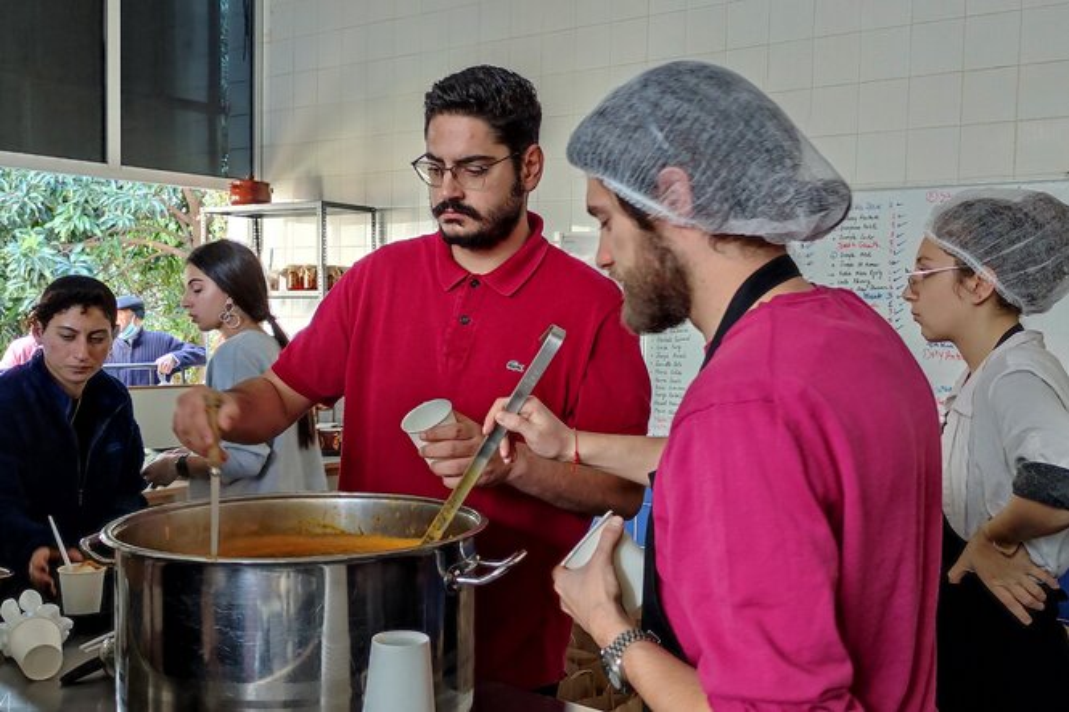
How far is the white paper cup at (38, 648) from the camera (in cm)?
147.7
